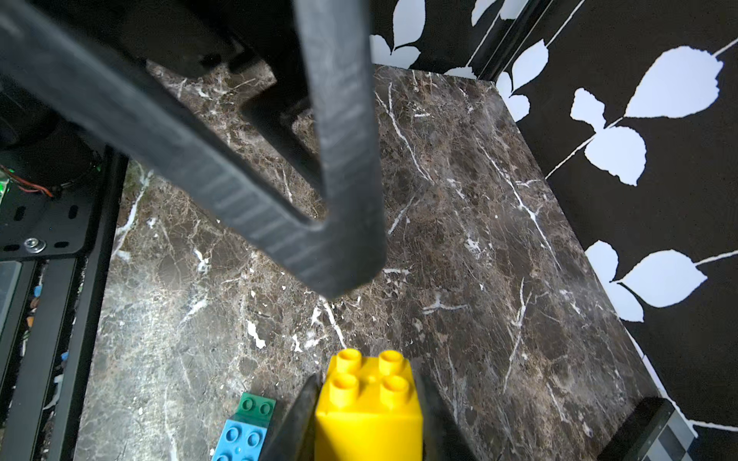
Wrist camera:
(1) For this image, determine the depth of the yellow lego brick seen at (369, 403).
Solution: That's 79 millimeters.
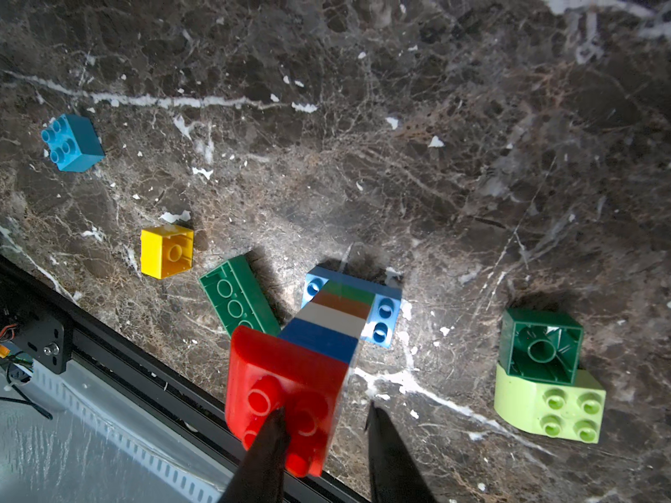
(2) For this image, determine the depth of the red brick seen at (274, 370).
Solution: That's 93 millimeters.
